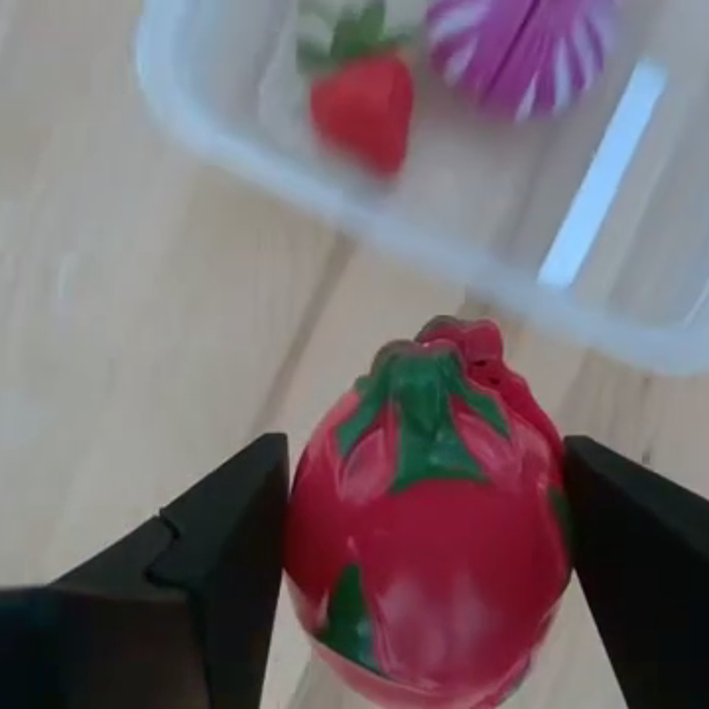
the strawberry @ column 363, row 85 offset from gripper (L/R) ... 1.5 centimetres to the left
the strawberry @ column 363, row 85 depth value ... 18.3 centimetres
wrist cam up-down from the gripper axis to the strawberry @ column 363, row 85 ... 6.7 centimetres up
